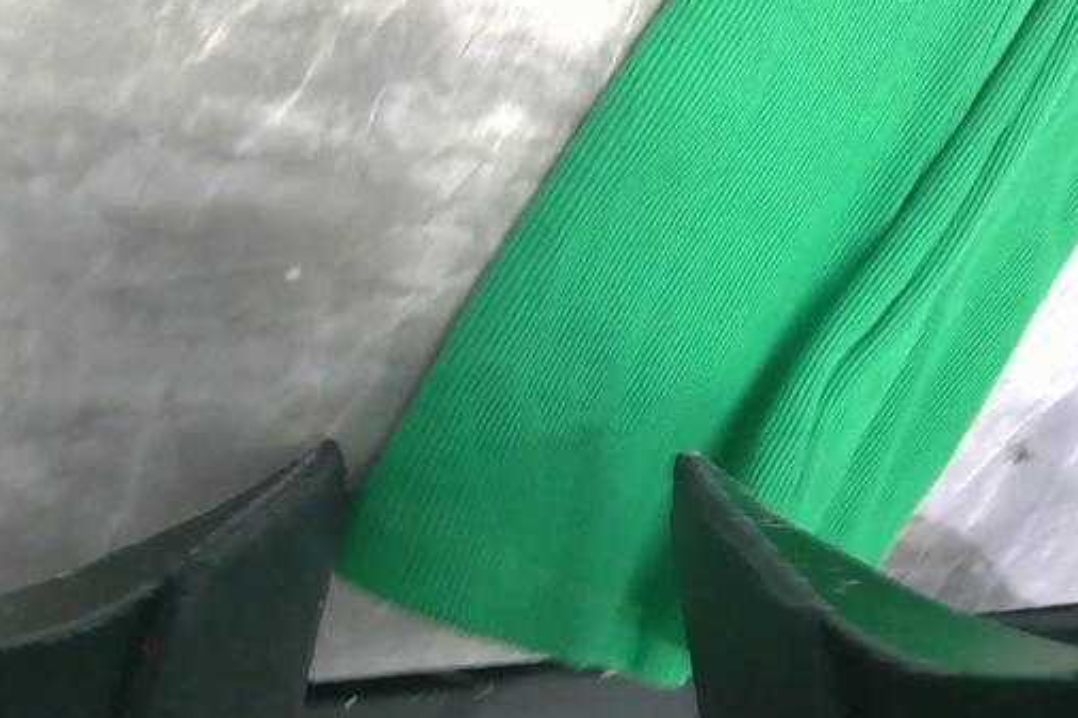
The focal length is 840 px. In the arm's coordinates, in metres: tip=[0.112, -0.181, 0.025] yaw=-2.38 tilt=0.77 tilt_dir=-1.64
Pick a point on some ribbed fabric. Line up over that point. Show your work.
Ribbed fabric: at (791, 248)
Going straight down, the gripper lands at: (461, 437)
Offset right in the image ≈ 0.085 m
Offset up in the image ≈ 0.027 m
Image right, in the arm's axes = (cos(yaw), sin(yaw)) = (cos(-2.38), sin(-2.38)) = (-0.724, -0.690)
Image up, in the arm's axes = (-sin(yaw), cos(yaw)) = (0.690, -0.724)
Move = offset right × image right + offset up × image up = 0.085 × (-0.724, -0.690) + 0.027 × (0.690, -0.724) = (-0.043, -0.078) m
New position = tip + move = (0.112, -0.181) + (-0.043, -0.078) = (0.069, -0.259) m
Distance to move = √((-0.043)² + (-0.078)²) = 0.089 m
Already lined up (within 0.02 m)? 0.089 ≥ 0.02, so no
